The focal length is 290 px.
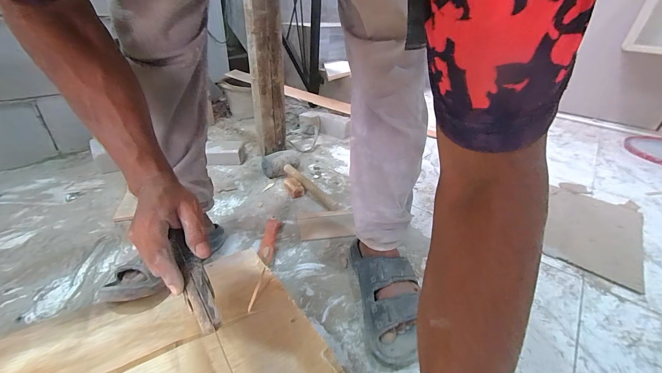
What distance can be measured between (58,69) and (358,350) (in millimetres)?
538

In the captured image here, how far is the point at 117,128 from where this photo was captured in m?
0.33

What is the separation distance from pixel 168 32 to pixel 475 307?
0.47 metres

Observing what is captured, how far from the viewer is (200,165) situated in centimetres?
54.8

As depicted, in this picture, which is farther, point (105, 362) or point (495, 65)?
point (105, 362)

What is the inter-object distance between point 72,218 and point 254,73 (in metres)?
0.59

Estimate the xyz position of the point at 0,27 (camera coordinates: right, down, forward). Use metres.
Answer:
(-0.854, -0.411, 0.742)

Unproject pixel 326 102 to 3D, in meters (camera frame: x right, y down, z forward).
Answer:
(-0.022, -0.365, 1.249)

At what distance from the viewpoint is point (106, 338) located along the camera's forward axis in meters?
0.40

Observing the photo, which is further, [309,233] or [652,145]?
[652,145]

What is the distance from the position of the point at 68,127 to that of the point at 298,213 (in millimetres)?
786

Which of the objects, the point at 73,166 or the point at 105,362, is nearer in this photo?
the point at 105,362

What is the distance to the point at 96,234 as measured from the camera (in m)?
0.64

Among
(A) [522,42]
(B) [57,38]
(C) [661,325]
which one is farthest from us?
(C) [661,325]

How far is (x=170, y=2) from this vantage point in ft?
1.22

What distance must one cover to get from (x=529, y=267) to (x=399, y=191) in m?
0.30

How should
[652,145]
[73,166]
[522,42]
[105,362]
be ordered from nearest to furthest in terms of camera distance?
[522,42] → [105,362] → [73,166] → [652,145]

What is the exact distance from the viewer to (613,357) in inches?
18.32

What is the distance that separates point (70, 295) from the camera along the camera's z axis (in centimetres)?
51.6

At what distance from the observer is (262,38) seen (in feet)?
2.68

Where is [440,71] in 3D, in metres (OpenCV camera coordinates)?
(0.066, -0.069, 0.172)

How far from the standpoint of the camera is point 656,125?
1287mm

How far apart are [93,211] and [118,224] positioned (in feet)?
0.37
